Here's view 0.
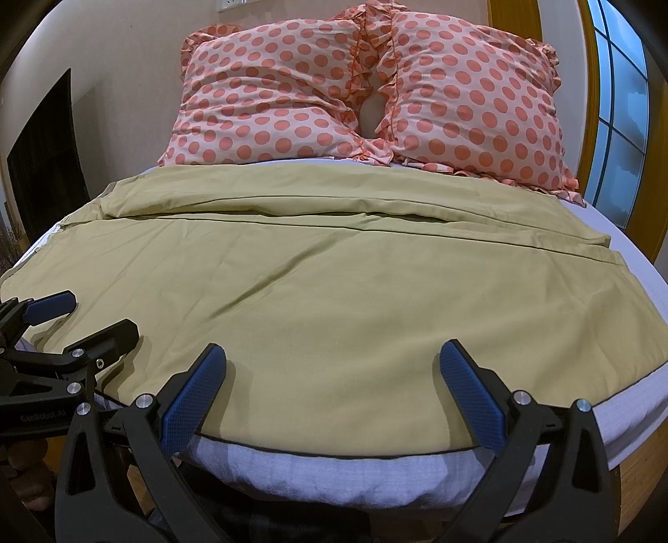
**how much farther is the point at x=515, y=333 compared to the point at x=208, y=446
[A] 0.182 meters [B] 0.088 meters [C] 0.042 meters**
C

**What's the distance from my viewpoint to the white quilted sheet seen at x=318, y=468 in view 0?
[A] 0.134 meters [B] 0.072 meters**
B

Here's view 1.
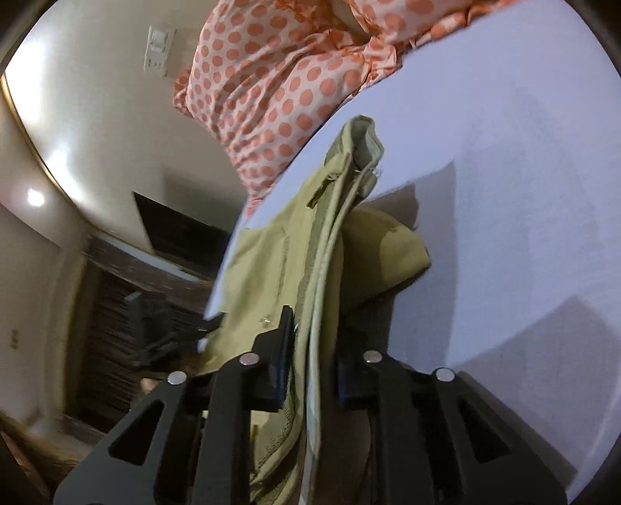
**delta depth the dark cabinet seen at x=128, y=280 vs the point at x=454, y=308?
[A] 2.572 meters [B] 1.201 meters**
A

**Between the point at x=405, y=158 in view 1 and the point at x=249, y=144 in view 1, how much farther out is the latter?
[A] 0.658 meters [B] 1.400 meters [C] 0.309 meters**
C

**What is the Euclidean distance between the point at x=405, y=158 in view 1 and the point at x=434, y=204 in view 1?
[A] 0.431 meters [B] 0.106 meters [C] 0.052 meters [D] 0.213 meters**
C

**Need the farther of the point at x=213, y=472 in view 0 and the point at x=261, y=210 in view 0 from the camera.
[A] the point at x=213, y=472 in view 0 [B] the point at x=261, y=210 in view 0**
B

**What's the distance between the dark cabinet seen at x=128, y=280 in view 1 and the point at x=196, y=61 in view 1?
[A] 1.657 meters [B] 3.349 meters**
B

